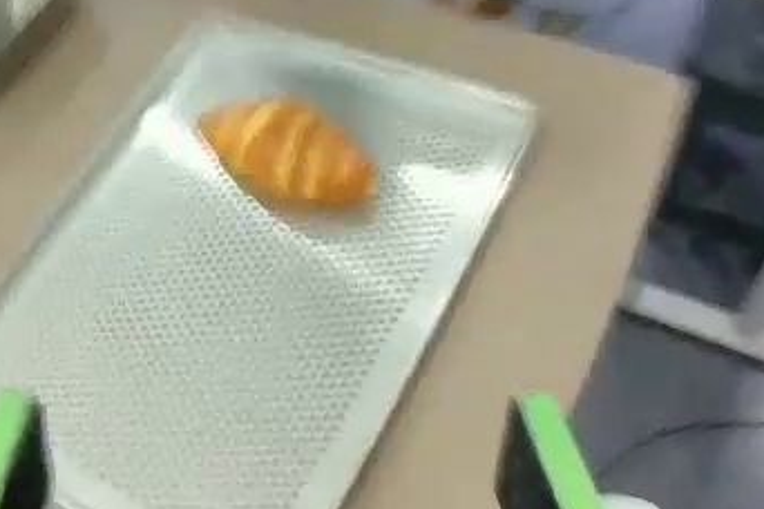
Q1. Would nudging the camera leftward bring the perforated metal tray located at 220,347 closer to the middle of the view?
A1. Yes.

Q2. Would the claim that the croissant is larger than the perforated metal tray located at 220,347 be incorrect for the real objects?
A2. Yes.

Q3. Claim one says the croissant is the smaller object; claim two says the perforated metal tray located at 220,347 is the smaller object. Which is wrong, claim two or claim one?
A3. Claim two.

